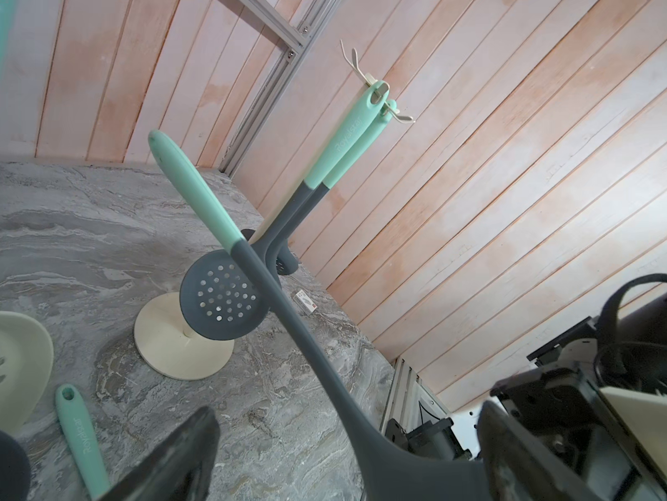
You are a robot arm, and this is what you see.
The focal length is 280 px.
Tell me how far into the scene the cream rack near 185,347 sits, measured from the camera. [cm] 41.0
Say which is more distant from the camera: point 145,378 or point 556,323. point 556,323
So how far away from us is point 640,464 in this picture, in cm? 13.7
